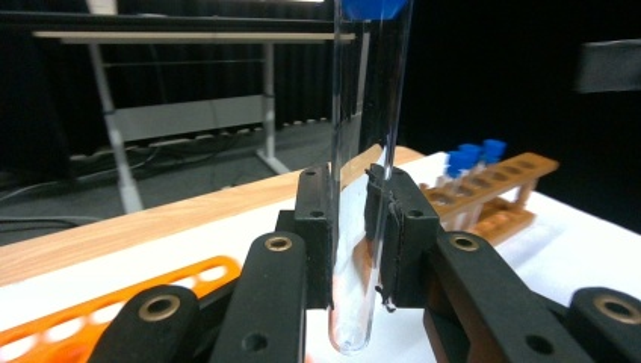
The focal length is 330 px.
farthest of point (77, 127) and point (504, 126) ... point (77, 127)
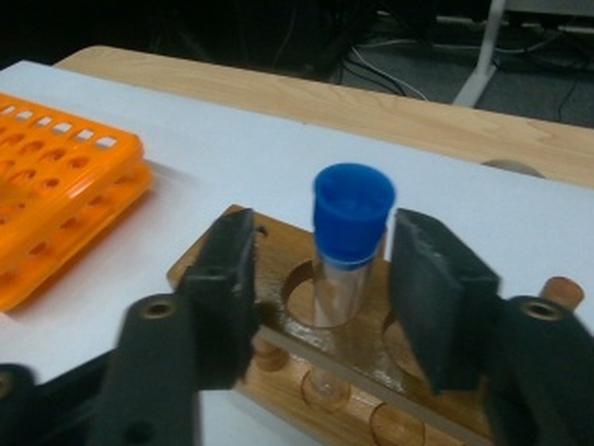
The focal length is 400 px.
farthest of point (10, 19) and point (476, 184) ... point (10, 19)
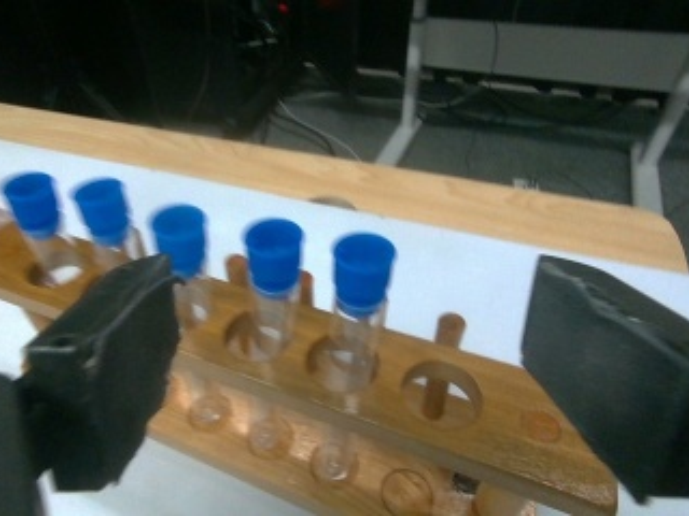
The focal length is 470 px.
farthest of point (530, 61) and point (97, 155) ... point (530, 61)
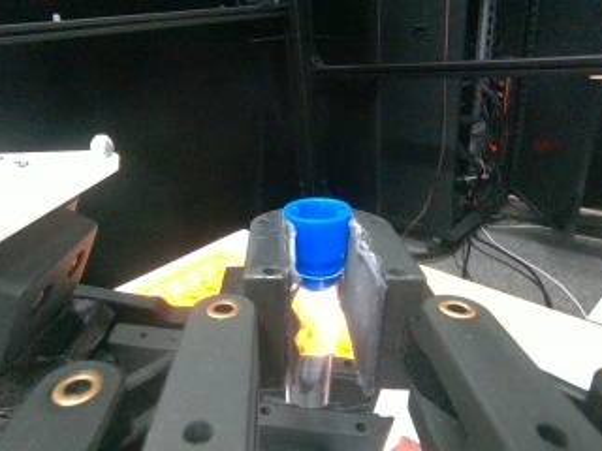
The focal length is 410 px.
farthest of point (215, 143) and point (106, 356) ... point (215, 143)
